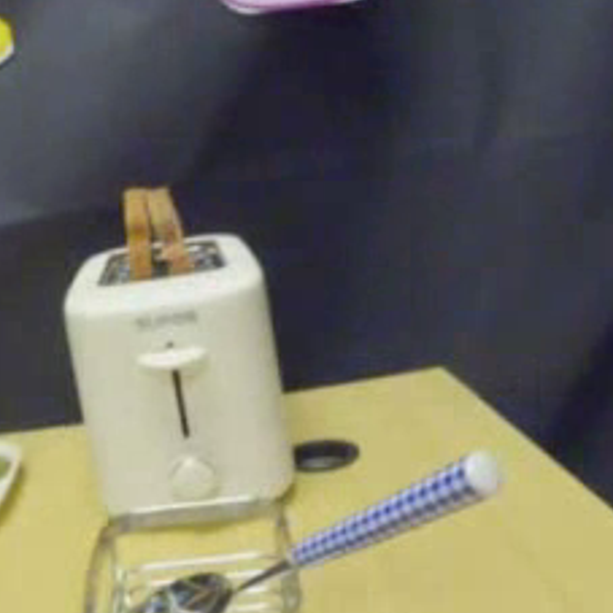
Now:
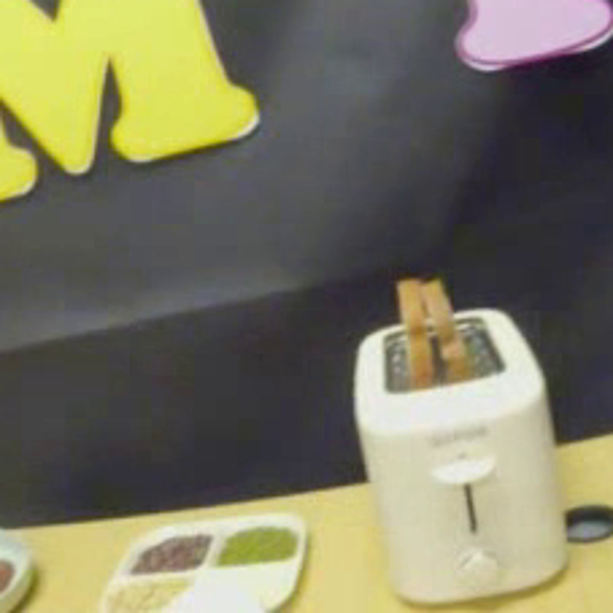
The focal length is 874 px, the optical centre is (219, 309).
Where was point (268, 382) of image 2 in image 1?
out of view
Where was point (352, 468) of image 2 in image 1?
[68, 392]
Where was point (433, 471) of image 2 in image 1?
[139, 357]
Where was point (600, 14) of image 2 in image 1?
out of view
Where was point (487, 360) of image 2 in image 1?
[209, 262]
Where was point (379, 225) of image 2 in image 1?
[122, 162]
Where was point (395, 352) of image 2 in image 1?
[116, 260]
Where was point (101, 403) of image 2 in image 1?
out of view
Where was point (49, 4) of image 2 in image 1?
out of view
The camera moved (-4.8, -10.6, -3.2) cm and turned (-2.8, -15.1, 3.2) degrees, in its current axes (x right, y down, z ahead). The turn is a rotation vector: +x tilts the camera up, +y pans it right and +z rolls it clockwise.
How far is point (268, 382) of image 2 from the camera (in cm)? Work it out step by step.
In image 1: out of view, so can't triangulate
Estimated depth ≈ 87.1 cm
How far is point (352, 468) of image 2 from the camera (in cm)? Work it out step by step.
In image 1: (68, 392)
Lens distortion: too large to triangulate
Estimated depth ≈ 87.5 cm
